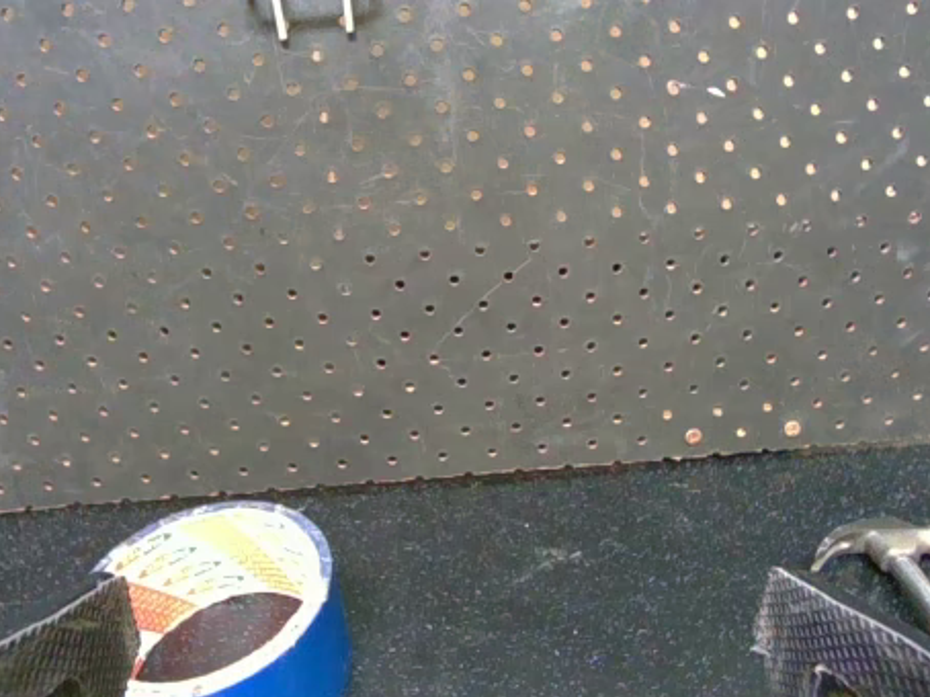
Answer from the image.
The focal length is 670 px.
[request] Is 30 centimetres more than the distance from the fingertips to the pegboard at (521, 234)?
[reply] yes
[request] Compute the depth of the hammer at (890, 540) in camera coordinates. No need to be exact. Write numbers in words.
[reply] twenty-eight centimetres
[request] From the wrist camera view, is the hammer at (890, 540) on the gripper's left side?
[reply] no
